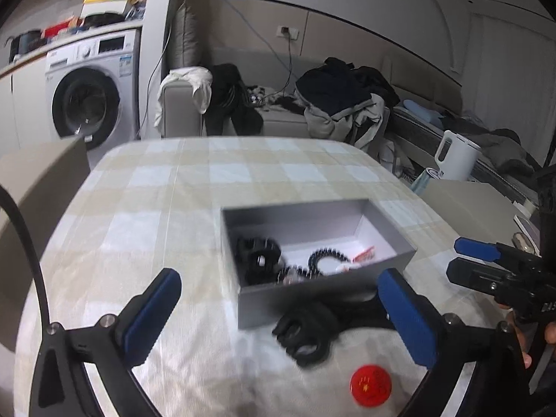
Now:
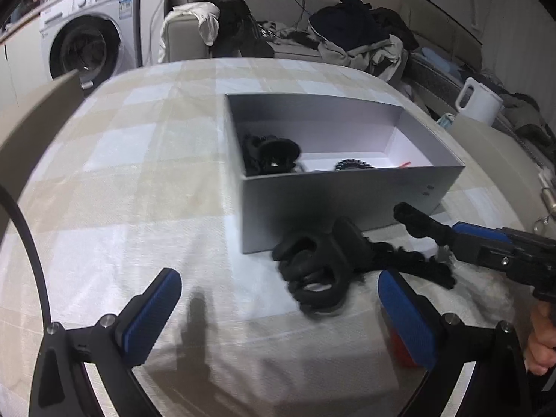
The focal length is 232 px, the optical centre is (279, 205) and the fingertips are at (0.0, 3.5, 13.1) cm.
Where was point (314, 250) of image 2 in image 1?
[300, 326]
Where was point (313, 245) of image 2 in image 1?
[300, 323]
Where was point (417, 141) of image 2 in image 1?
[380, 228]
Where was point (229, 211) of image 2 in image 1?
[227, 298]
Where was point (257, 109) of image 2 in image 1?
[247, 218]
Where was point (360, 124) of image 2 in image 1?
[332, 217]
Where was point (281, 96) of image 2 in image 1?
[268, 207]
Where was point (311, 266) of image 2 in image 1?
[301, 338]
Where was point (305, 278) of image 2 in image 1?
[298, 345]
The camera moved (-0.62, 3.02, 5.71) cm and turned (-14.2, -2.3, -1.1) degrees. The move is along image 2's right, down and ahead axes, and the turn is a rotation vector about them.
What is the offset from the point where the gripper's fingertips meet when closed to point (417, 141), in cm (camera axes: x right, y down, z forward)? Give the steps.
Same point in image 1: (380, 228)
Lens distortion: too large to triangulate
Estimated depth: about 19.6 cm
Right of the camera: about 13.8 cm
Down from the camera: about -6.5 cm
Offset = (right, down, depth) - fingertips = (13.8, -6.5, 19.6) - (0.0, 3.5, 13.1) = (13.8, -10.0, 6.5) cm
Between the fingers? no
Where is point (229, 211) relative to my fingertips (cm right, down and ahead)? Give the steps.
Same point in image 1: (227, 298)
Lens distortion: too large to triangulate
Estimated depth: about 16.6 cm
Right of the camera = (x - centre x) * depth / focal length = (229 - 279) * 16.6 / 232 = -3.6 cm
Down from the camera = (y - centre y) * depth / focal length = (211 - 205) * 16.6 / 232 = 0.4 cm
Offset = (right, down, depth) - fingertips = (-3.6, 0.4, 16.6) - (0.0, 3.5, 13.1) = (-3.6, -3.1, 3.5) cm
Between the fingers? no
